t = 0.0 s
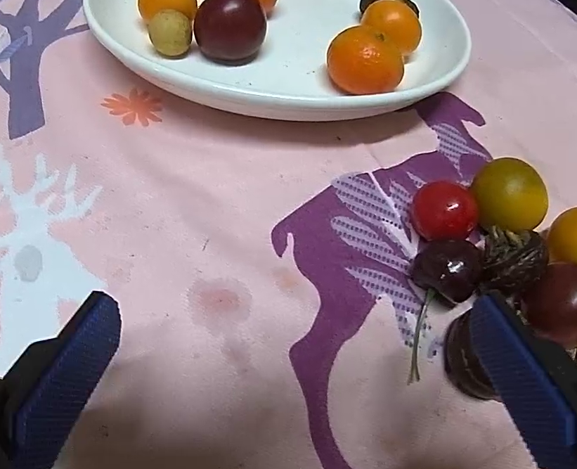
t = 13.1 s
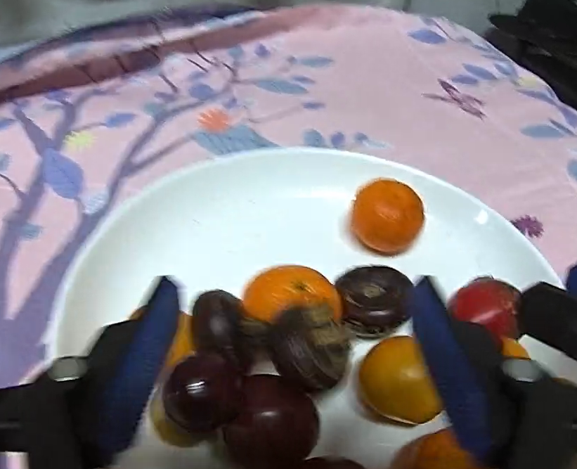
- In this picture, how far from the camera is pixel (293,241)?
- About 25.4 cm.
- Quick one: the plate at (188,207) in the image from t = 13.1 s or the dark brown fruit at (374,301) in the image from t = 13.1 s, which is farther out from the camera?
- The plate.
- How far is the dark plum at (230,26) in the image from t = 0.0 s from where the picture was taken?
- About 20.9 cm.
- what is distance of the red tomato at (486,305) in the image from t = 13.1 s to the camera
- About 20.0 cm.
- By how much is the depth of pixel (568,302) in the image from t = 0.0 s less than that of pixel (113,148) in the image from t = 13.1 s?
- 15.8 cm.
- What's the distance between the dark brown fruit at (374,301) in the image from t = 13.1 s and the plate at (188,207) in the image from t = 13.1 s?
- About 11.7 cm.
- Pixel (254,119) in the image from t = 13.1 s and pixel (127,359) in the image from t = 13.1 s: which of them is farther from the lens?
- Pixel (254,119) in the image from t = 13.1 s.
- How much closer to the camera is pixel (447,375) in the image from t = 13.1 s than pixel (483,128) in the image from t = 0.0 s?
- 15.4 cm.
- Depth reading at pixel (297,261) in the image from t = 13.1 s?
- About 24.5 cm.
